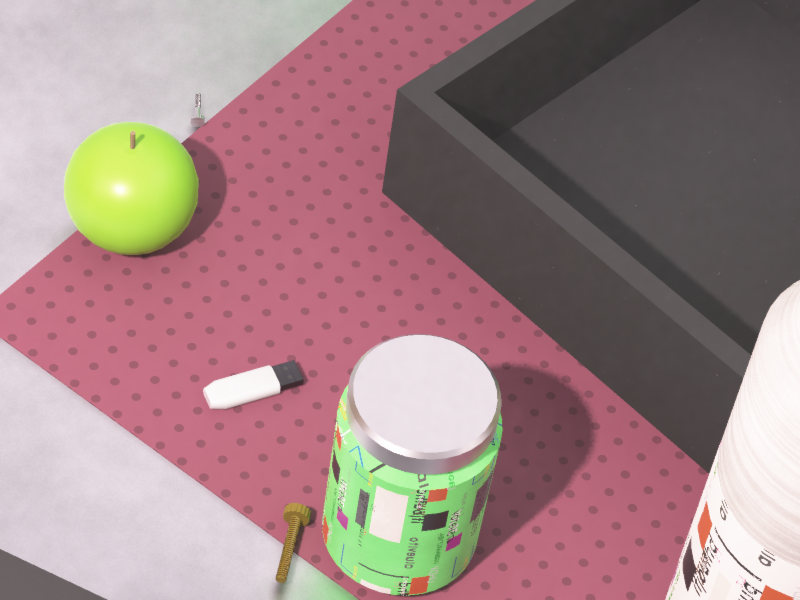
**How much is the width of the jar at pixel (412, 464)?
A. 1.9 inches
B. 1.3 inches
C. 2.7 inches**
C

**How far off is the bolt at pixel (295, 521) from whoever took this picture?
A. 91.4 inches
B. 43.8 inches**
B

